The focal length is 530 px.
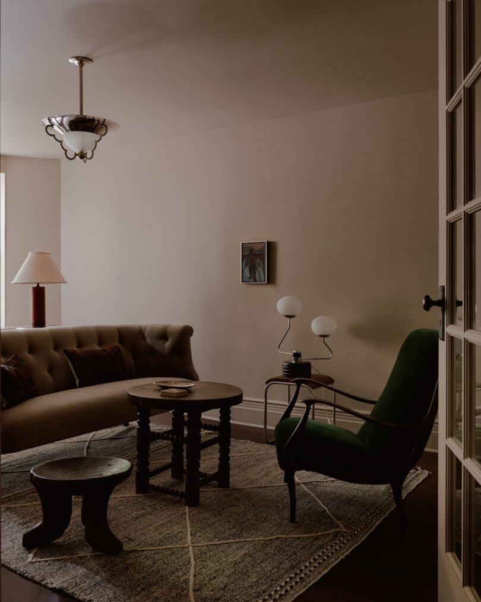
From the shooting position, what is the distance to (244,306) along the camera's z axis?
477 centimetres

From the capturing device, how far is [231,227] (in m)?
4.84

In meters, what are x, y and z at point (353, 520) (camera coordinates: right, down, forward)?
(0.56, 1.08, 2.62)

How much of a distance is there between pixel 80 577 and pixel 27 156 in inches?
204

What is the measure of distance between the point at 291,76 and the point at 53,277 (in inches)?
102

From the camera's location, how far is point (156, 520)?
2582 millimetres

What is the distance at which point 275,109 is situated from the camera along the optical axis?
4340mm

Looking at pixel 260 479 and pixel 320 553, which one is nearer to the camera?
pixel 320 553

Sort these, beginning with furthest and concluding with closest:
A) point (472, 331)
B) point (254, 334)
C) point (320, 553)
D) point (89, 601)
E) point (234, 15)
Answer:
point (254, 334) → point (234, 15) → point (320, 553) → point (89, 601) → point (472, 331)

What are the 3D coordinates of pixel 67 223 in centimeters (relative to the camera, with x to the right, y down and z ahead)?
(-196, -88, 601)

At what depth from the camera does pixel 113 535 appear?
229cm

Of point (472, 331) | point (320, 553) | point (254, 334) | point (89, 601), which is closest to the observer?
point (472, 331)

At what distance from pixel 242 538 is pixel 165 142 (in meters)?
3.97

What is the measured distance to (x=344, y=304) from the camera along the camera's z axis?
14.0 feet

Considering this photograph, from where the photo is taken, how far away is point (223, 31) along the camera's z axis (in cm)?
306

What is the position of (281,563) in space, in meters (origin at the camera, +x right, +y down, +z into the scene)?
(0.17, 1.08, 2.18)

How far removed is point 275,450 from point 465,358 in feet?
8.76

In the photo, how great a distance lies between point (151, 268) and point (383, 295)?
2394 millimetres

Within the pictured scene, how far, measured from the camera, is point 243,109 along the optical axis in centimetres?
437

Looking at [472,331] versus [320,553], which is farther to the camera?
[320,553]

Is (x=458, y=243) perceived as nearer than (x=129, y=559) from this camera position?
Yes

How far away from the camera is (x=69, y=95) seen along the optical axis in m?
4.11

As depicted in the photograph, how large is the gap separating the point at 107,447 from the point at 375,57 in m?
3.21
